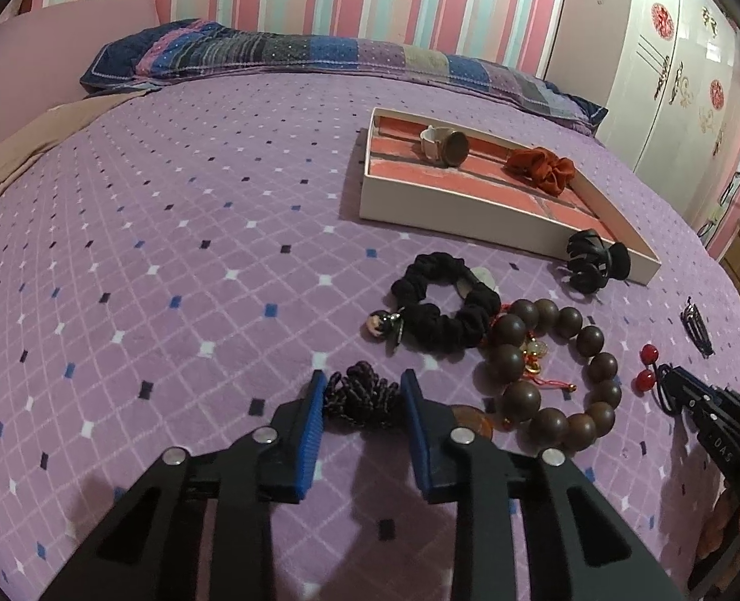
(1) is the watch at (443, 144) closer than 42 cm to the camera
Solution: Yes.
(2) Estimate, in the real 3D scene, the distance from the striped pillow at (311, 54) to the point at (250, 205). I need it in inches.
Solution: 36.7 in.
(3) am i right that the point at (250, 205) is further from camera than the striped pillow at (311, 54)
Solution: No.
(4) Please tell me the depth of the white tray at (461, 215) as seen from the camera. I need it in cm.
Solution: 21.0 cm.
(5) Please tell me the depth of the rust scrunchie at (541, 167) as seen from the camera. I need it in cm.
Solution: 32.3 cm.
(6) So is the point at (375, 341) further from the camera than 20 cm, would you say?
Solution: No.
